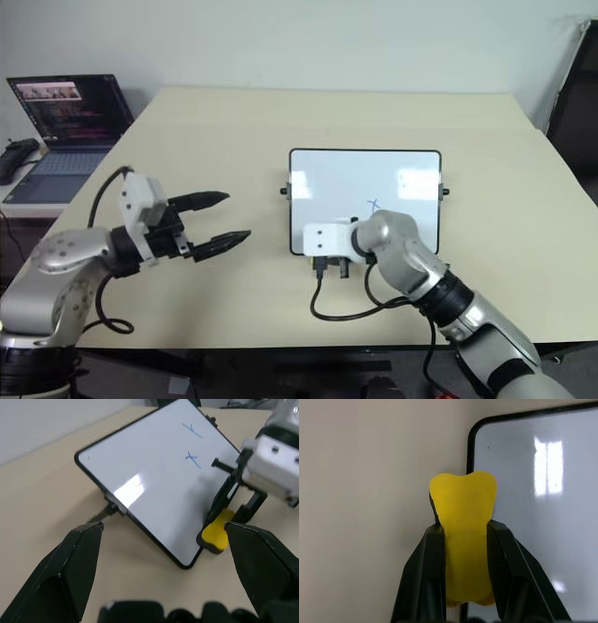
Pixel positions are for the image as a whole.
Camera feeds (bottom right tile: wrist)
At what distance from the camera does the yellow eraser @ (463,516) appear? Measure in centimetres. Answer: 9.3 centimetres from the camera.
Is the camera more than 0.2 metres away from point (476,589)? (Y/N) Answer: N
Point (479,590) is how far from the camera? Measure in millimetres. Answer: The depth is 89 millimetres.
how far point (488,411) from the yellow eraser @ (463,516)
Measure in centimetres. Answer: ~7.2 centimetres
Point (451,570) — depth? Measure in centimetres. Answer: 9.0 centimetres or so.
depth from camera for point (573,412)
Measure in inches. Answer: The camera is 4.1 inches from point (573,412).
